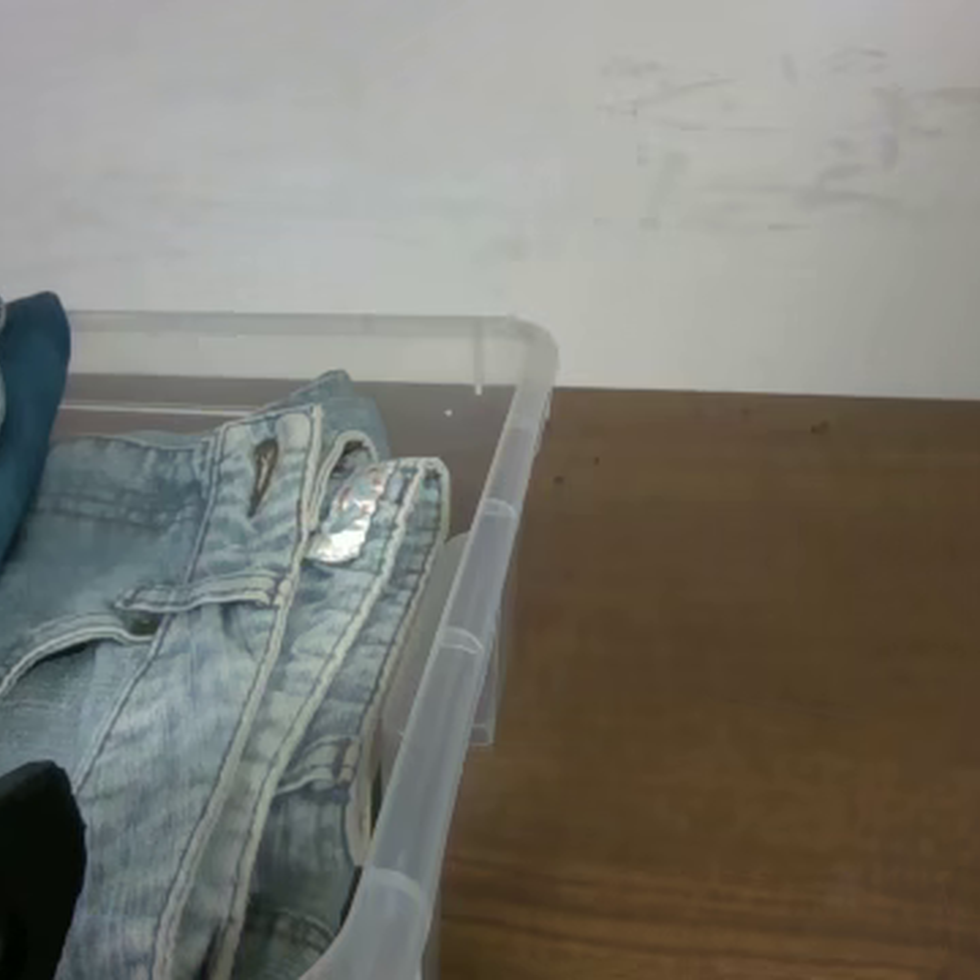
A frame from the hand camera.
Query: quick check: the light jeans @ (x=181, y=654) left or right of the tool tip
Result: Left
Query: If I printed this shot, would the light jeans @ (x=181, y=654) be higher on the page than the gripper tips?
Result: Yes
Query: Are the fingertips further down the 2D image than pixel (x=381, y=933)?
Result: No
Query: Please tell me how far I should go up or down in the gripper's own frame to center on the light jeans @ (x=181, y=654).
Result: 7 centimeters down
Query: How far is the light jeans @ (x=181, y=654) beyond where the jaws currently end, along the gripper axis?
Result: 12 centimeters
